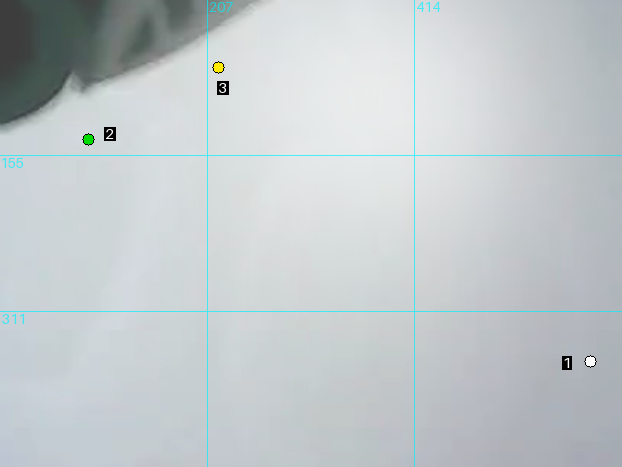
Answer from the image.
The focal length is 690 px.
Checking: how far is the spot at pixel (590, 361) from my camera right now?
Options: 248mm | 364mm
248mm
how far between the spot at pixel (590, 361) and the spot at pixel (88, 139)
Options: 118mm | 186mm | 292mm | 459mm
186mm
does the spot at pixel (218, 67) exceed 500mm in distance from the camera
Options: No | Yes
No
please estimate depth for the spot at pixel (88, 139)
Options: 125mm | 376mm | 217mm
217mm
